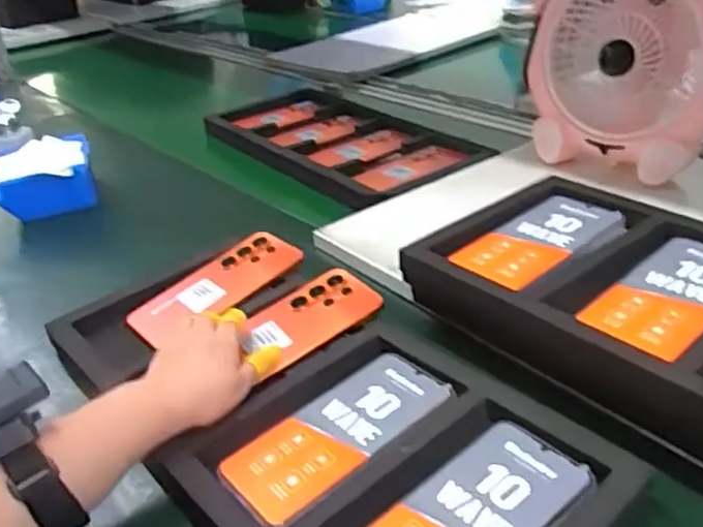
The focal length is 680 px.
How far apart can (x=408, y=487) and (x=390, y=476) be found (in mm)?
14

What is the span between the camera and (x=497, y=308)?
0.52 meters

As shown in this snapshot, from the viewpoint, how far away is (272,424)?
1.686 feet

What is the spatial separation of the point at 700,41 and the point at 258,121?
26.69 inches

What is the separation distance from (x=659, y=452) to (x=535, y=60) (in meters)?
0.55

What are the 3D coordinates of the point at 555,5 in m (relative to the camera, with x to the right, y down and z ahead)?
(0.246, -0.310, 0.819)

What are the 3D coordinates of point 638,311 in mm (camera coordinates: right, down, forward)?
(210, 35, 497)

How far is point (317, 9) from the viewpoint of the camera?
81.16 inches

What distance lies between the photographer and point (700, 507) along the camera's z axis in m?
0.43

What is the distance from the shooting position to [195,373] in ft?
1.62

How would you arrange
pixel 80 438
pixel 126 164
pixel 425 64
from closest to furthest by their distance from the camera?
1. pixel 80 438
2. pixel 126 164
3. pixel 425 64

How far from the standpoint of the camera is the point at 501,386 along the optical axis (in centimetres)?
51.0

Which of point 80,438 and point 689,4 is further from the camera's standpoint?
point 689,4

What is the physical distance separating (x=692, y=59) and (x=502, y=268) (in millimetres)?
387

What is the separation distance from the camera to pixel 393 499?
1.451ft

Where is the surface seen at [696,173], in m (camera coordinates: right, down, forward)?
(0.429, -0.112, 0.845)

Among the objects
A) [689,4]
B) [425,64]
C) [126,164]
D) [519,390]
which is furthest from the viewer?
[425,64]

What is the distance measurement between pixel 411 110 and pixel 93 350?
0.79 metres

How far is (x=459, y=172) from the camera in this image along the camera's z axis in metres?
0.89

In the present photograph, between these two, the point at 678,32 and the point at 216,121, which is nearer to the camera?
the point at 678,32

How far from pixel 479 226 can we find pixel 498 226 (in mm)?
19

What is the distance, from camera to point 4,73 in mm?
1572
